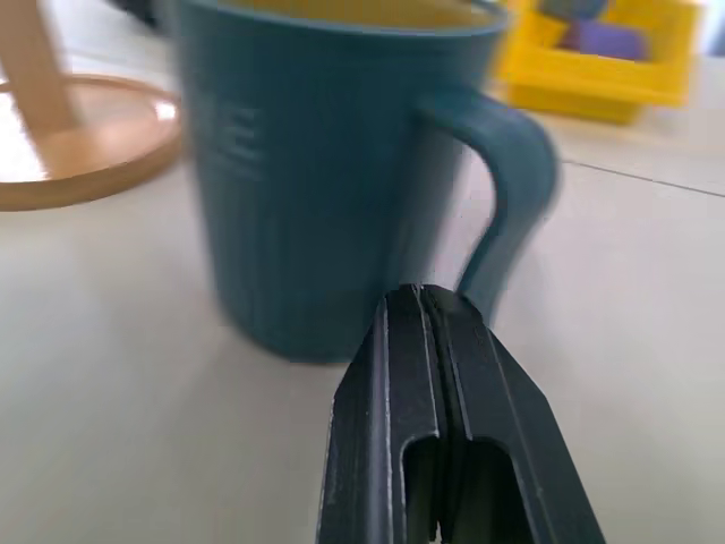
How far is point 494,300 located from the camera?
91 mm

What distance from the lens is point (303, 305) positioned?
0.380ft

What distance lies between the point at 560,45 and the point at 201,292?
341 millimetres

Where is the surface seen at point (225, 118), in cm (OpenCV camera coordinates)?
(-2.6, -3.1, 8.9)

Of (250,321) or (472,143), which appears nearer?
(472,143)

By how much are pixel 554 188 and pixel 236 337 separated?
10.4cm

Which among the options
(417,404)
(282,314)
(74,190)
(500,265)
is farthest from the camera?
(74,190)

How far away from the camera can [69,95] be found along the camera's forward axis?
0.22m

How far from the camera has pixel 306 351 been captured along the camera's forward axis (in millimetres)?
129

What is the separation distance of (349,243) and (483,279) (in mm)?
31

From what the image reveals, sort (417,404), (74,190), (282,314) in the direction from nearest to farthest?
(417,404) → (282,314) → (74,190)

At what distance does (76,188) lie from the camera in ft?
0.62

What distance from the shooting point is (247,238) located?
0.353ft

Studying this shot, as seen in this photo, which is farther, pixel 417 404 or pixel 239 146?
pixel 239 146

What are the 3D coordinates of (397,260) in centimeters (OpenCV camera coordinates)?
(1.0, -0.3, 10.7)

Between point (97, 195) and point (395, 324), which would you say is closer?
point (395, 324)

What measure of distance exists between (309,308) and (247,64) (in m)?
0.06

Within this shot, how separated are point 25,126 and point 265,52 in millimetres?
191

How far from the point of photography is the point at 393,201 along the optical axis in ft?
0.32

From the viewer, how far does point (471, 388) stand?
0.203 feet

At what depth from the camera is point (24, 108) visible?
20.3 centimetres

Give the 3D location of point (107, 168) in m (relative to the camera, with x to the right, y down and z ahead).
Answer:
(-0.110, -0.046, 0.195)
